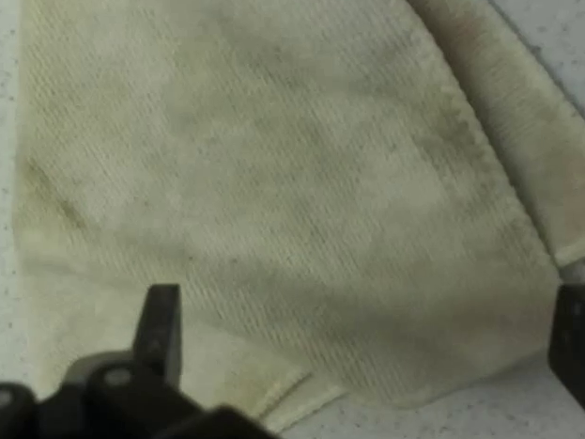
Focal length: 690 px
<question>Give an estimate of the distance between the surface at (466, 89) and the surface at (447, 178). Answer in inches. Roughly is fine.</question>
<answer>1</answer>
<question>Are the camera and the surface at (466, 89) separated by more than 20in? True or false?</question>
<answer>False</answer>
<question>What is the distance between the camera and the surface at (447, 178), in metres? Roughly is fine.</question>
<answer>0.22</answer>
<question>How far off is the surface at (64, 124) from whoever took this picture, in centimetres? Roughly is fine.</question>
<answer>23</answer>
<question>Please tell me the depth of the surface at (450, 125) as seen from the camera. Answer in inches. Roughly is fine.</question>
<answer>9</answer>
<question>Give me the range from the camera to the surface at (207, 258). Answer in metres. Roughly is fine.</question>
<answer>0.24</answer>
